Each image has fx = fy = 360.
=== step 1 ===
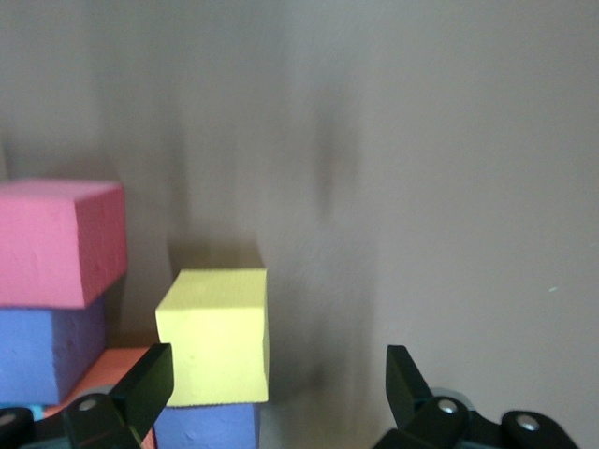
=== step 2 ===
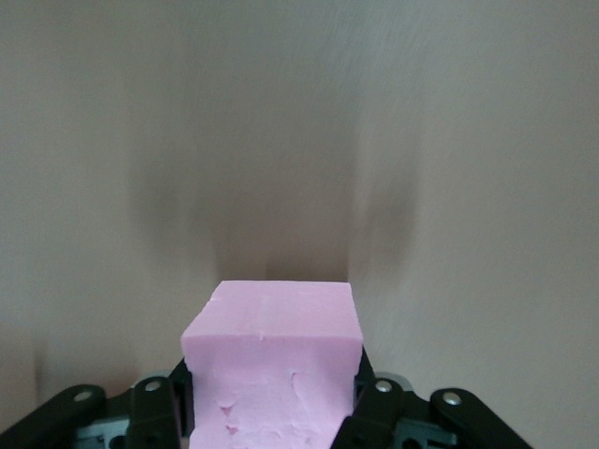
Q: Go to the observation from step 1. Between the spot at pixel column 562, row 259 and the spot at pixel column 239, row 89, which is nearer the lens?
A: the spot at pixel column 239, row 89
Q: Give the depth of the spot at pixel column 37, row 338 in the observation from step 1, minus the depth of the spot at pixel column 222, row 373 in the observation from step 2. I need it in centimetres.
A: 7.2 centimetres
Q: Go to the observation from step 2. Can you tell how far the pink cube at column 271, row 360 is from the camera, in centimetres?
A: 11.8 centimetres
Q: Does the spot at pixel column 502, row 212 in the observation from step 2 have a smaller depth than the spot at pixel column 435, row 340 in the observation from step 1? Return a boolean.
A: true
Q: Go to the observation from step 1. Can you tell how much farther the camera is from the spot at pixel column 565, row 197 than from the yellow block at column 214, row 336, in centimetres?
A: 7.4 centimetres
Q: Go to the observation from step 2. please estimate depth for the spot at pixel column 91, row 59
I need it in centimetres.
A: 18.2 centimetres
